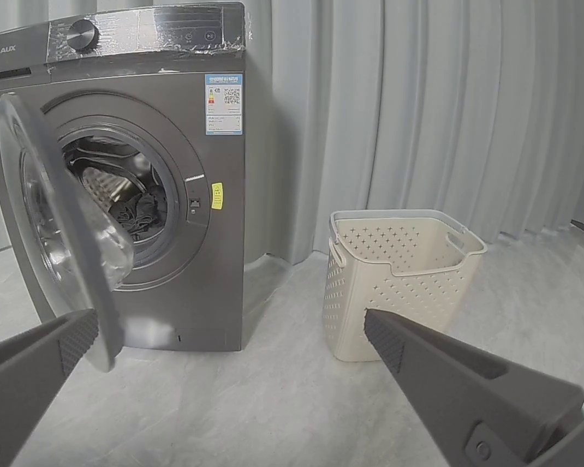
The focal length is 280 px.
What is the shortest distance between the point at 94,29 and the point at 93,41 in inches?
0.86

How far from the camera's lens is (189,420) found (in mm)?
587

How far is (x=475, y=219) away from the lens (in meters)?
1.272

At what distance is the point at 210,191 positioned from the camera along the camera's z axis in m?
0.527

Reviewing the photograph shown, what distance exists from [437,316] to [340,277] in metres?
0.295

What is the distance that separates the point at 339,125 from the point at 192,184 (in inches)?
25.72

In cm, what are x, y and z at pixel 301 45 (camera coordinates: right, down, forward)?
(5.5, -59.5, 78.8)

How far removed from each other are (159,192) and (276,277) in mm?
618

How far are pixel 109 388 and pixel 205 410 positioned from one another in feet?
0.818

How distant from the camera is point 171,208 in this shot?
531 millimetres

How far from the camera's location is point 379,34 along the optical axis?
79.6 cm

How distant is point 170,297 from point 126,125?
407 millimetres

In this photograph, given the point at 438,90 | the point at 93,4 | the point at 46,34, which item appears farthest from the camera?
the point at 438,90

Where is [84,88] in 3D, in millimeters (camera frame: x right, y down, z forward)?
(-367, -251, 372)

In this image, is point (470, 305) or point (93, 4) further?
point (470, 305)

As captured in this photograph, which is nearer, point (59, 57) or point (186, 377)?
point (59, 57)

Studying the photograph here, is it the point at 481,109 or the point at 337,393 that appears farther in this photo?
the point at 481,109

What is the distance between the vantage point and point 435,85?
3.090 feet

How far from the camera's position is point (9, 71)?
0.308 metres

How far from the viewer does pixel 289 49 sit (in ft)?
2.638

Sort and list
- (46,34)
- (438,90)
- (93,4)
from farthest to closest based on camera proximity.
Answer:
(438,90) → (93,4) → (46,34)

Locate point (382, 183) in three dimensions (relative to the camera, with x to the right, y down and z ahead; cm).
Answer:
(35.1, -18.2, 108.5)

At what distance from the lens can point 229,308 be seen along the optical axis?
0.683m
